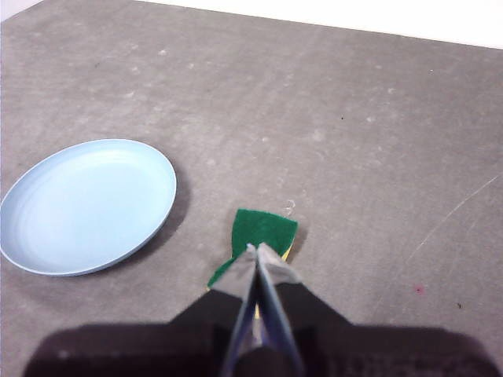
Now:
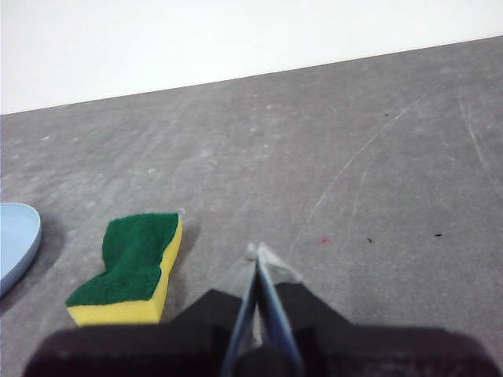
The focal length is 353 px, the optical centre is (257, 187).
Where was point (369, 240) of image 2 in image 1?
[459, 306]
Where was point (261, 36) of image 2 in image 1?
out of view
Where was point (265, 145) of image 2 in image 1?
[379, 148]
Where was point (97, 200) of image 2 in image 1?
[216, 159]
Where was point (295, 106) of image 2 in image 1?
[418, 101]
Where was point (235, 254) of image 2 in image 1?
[337, 273]
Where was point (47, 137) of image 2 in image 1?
[163, 52]
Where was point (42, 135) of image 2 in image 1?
[158, 46]
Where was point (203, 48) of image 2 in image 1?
out of view
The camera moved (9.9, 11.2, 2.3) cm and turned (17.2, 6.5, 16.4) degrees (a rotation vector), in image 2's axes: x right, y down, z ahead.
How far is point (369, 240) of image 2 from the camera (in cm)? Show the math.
Same point in image 1: (459, 306)
Lens distortion: small
Without the rotation = (459, 306) rotated by (-17.2, -6.5, -16.4) degrees = (473, 361)
Parallax in y = 361 - 240 = 121 px
Pixels from centre = 361 - 187 = 174 px
Depth = (focal length × move down - pixels from centre × move ahead) / parallax = (353 × 11.2 - 174 × 2.3) / 121 = (3953.6 - 400.2) / 121 = 3553.4 / 121 = 29.4 cm
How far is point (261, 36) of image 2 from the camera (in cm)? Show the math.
Same point in image 1: out of view, so can't triangulate
Depth by eye ≈ 70.8 cm
